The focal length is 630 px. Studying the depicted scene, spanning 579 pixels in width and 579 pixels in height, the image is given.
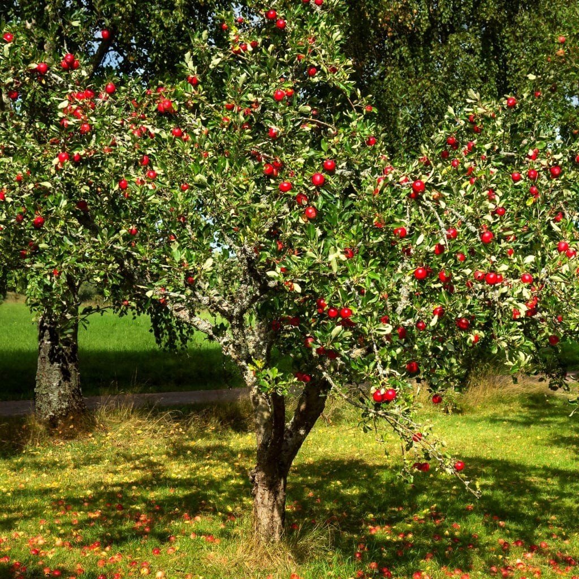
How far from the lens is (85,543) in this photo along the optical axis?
263 inches

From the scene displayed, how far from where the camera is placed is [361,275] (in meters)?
4.26

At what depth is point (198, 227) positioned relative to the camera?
5.12 metres

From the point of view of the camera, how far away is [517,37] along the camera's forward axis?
44.4ft

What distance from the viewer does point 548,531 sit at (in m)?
7.63

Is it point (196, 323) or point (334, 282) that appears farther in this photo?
point (196, 323)

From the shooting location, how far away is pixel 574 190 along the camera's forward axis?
18.8 feet

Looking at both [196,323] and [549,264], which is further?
[196,323]

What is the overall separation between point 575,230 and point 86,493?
22.6 feet

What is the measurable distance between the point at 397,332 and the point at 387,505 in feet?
14.0

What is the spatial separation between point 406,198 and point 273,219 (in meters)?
1.10

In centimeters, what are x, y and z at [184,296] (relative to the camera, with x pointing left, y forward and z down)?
(86, 516, 6)

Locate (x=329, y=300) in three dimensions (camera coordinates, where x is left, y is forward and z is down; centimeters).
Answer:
(-28, 443, 8)

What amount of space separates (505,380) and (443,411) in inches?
120

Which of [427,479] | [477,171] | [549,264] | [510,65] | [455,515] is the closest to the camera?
[549,264]

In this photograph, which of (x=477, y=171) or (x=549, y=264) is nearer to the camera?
(x=549, y=264)

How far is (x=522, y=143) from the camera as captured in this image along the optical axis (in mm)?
6055

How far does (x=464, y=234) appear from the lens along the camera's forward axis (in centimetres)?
475

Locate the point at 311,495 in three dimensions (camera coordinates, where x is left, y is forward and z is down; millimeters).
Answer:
(-300, 8703, 2832)

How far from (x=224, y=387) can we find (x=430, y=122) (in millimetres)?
9537

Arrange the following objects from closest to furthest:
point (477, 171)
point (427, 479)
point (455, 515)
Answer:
point (477, 171), point (455, 515), point (427, 479)

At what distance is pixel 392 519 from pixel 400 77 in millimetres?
8922

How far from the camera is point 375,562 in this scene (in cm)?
645
